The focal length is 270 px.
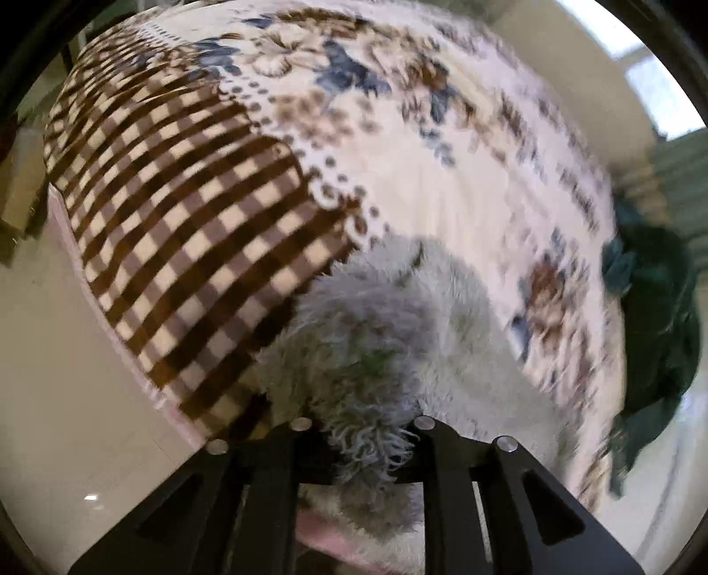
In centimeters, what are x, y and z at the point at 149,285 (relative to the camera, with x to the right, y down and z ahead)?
(-15.0, -1.2, 15.9)

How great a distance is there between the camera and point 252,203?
0.654ft

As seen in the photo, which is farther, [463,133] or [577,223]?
[577,223]

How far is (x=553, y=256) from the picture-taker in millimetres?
388

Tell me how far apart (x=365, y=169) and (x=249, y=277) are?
157mm

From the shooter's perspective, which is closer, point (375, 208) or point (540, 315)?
point (375, 208)

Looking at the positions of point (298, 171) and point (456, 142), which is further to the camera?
point (456, 142)

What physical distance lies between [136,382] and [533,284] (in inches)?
18.67

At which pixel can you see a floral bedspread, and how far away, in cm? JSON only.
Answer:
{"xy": [442, 146], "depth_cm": 30.9}

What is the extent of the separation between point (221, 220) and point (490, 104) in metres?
0.604

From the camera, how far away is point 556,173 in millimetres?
502

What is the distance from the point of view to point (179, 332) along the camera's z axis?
0.164 meters

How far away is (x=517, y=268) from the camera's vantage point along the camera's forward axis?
323mm

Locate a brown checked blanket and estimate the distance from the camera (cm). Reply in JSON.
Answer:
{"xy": [186, 230], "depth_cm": 17.5}

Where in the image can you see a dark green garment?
(654, 318)

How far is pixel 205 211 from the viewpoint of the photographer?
0.183 m

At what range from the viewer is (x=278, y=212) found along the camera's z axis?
0.680ft

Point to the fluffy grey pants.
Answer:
(389,335)

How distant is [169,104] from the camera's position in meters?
0.173

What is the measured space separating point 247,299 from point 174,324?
0.059 metres

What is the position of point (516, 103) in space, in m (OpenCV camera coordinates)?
(0.475, -0.573, 0.519)
